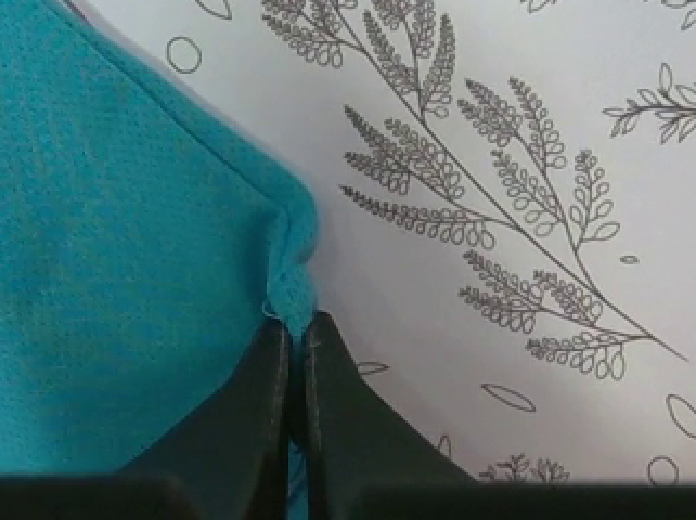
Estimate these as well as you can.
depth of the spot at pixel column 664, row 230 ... 15.7 cm.
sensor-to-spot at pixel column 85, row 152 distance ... 14.5 cm.
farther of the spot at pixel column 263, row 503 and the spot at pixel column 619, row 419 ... The spot at pixel column 619, row 419.
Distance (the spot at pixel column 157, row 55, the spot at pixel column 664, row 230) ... 9.6 cm.
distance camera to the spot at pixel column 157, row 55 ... 14.5 cm.
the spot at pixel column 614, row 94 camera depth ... 15.2 cm.
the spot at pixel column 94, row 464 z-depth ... 15.4 cm.
